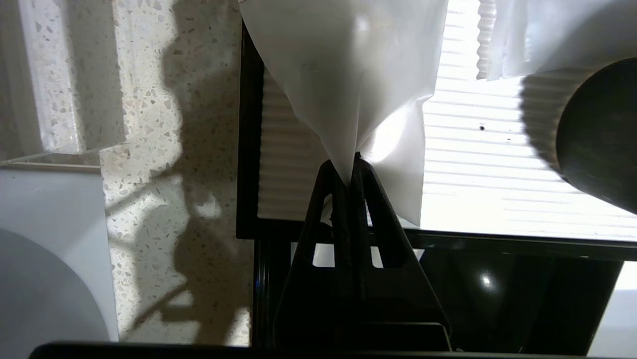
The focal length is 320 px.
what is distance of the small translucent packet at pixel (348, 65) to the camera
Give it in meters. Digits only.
0.117
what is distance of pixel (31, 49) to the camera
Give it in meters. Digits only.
0.145
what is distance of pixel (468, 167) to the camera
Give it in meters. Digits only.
0.144
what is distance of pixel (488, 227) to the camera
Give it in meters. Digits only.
0.152
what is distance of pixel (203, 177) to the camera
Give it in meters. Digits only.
0.206
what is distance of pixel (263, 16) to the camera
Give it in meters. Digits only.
0.117
